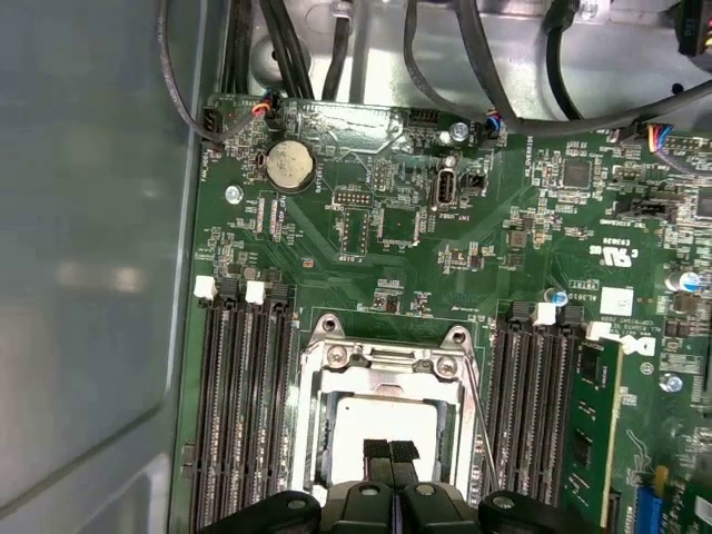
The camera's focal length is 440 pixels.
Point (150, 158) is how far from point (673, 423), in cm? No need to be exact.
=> 24 cm
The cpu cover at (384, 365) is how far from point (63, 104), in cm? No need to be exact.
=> 14 cm
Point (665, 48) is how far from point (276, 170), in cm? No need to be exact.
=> 19 cm
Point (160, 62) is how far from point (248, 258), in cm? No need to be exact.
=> 8 cm
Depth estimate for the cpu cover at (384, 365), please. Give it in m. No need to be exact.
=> 0.18 m
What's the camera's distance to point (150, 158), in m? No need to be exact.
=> 0.15 m
